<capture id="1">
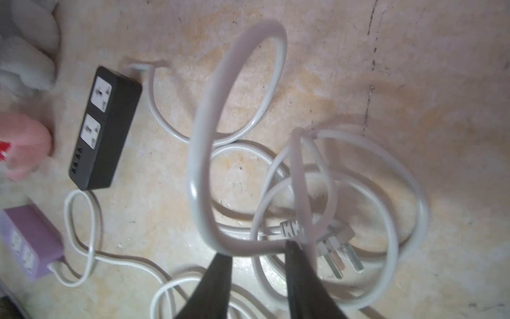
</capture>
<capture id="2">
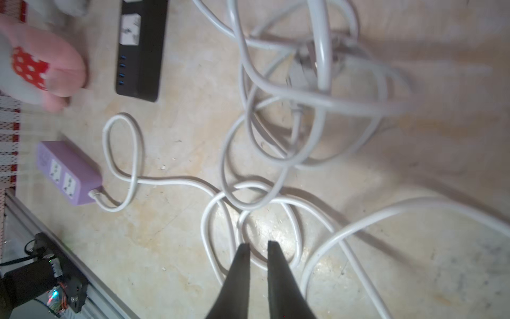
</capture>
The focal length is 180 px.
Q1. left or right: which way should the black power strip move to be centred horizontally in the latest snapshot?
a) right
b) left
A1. a) right

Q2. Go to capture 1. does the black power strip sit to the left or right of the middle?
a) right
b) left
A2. b) left

